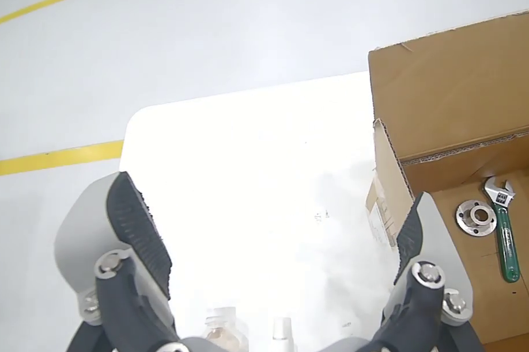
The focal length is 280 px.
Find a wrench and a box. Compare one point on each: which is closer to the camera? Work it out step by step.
Wrench: at (500, 196), depth ≈ 40.5 cm
Box: at (528, 99), depth ≈ 27.0 cm
Depths: 27.0 < 40.5
Answer: box
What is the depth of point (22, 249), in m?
1.254
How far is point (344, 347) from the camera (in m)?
0.063
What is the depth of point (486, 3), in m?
1.291
